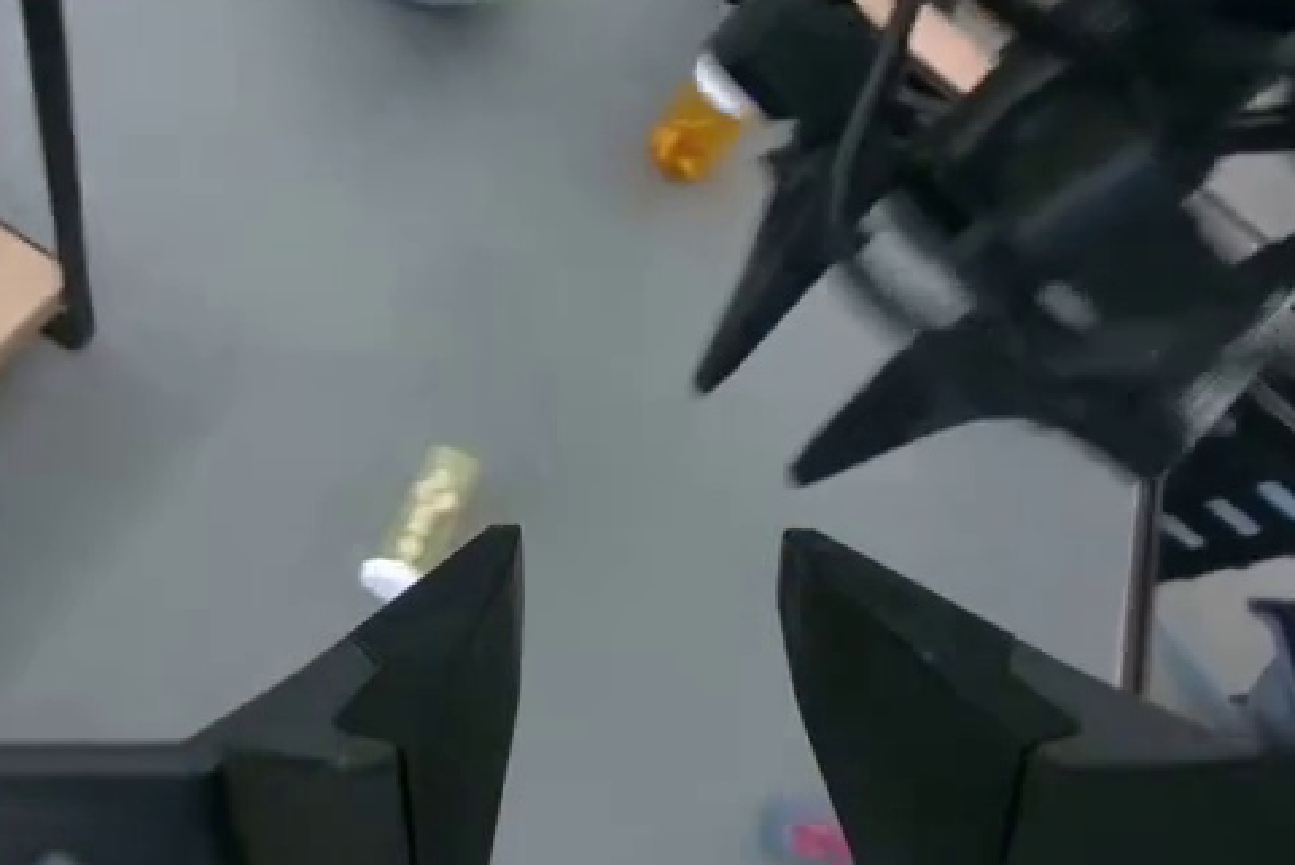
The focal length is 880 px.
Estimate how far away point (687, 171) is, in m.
0.490
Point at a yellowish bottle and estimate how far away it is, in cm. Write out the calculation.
Location: (695, 133)
Edges: (672, 104), (734, 147)
Apparent span = √((734 - 672)² + (147 - 104)²) = 75 px
Actual span ≈ 4.1 cm
Distance = focal length · actual span / apparent span = 880 · 4.1 / 75 = 48.1 cm
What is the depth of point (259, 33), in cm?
41.7
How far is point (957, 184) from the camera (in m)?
0.234
